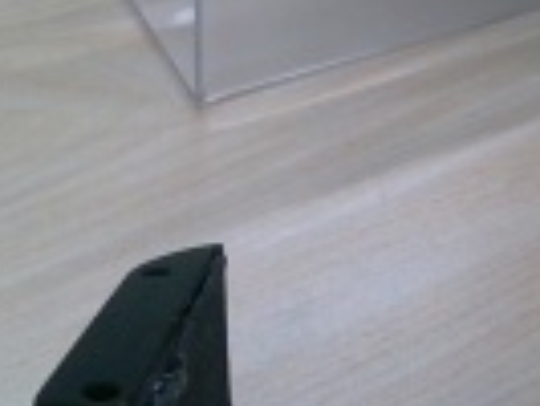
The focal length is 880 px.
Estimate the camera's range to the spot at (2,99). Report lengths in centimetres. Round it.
19

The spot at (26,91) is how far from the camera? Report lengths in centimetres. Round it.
20

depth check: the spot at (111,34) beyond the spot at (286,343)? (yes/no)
yes

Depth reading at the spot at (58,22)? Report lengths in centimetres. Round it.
21

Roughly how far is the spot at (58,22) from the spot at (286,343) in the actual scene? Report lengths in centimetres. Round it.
10

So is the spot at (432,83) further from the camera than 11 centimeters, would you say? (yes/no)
yes

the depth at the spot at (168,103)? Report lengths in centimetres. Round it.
20

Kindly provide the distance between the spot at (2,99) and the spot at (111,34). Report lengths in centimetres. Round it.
3

